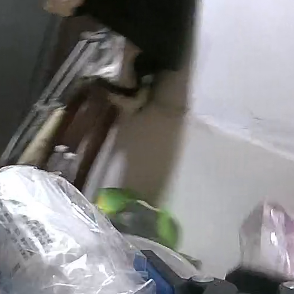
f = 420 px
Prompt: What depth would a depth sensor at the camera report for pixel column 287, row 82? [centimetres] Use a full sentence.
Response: In camera coordinates, pixel column 287, row 82 has a depth of 99 centimeters.

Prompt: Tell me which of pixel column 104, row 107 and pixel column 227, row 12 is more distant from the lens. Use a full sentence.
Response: Of pixel column 104, row 107 and pixel column 227, row 12, the camera is farther from pixel column 104, row 107.

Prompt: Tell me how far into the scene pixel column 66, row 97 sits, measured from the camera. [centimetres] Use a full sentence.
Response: The distance from the camera to pixel column 66, row 97 is 182 centimeters.

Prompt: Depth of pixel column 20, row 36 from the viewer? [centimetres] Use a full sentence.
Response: The distance between the lens and pixel column 20, row 36 is 247 centimeters.

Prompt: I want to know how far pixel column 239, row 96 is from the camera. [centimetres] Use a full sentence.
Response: Pixel column 239, row 96 is at a depth of 112 centimeters.

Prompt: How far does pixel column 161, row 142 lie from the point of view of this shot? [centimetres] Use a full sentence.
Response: Pixel column 161, row 142 is at a depth of 137 centimeters.

